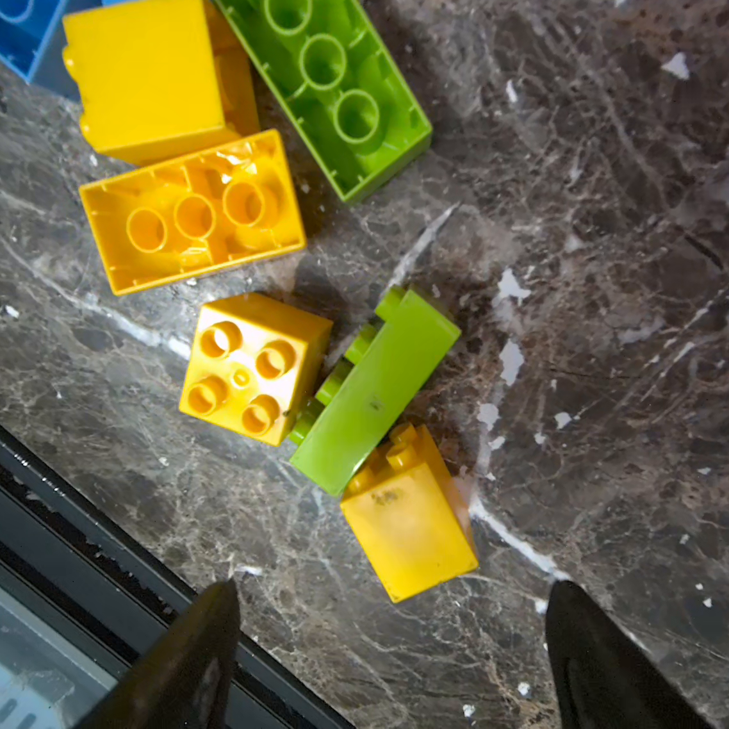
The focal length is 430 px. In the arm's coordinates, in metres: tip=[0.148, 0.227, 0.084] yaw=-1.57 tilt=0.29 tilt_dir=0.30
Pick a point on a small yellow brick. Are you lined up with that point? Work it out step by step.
Small yellow brick: at (407, 519)
Spot straight below the gripper: (396, 500)
Offset right in the image ~ 0.004 m
Offset up in the image ~ -0.006 m
Image right, in the arm's axes = (cos(yaw), sin(yaw)) = (cos(-1.57), sin(-1.57)) = (0.001, -1.000)
Image up, in the arm's axes = (-sin(yaw), cos(yaw)) = (1.000, 0.001)
Move = offset right * image right + offset up * image up = 0.004 * (0.001, -1.000) + (-0.006) * (1.000, 0.001) = (-0.006, -0.004) m
New position = tip + move = (0.148, 0.227) + (-0.006, -0.004) = (0.142, 0.223) m
Length of the move = sqrt((-0.006)**2 + (-0.004)**2) = 0.007 m
Lined up (within 0.02 m)? 0.007 < 0.02, so yes
